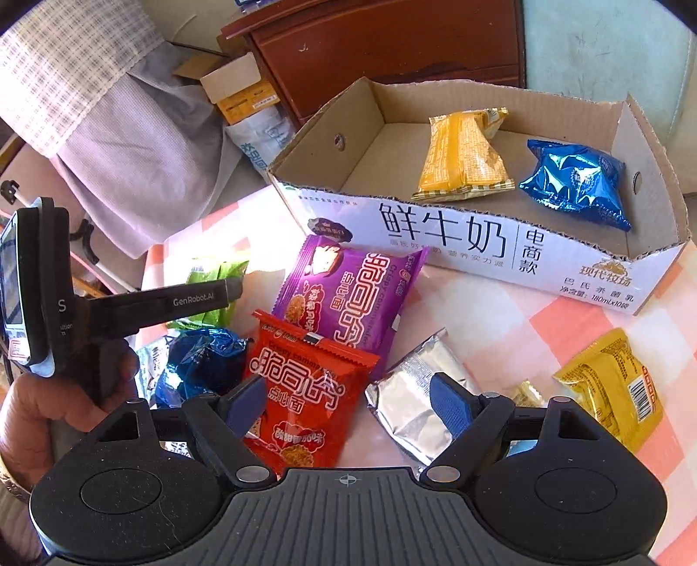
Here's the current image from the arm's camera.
**Question:** Find the distance between the purple packet at x=353, y=301 and the camera. (in inches) Digits only.
**Answer:** 8.4

**Question:** what is distance of the carton at x=458, y=235 to the camera
(in inches) Digits only.
**Answer:** 7.6

**Question:** Tell me how far into the scene the red packet at x=305, y=392 sits, measured from the camera. (in inches) Digits only.
**Answer:** 7.6

**Question:** How far from the camera would you say pixel x=373, y=299 is, in inches? Digits only.
**Answer:** 8.2

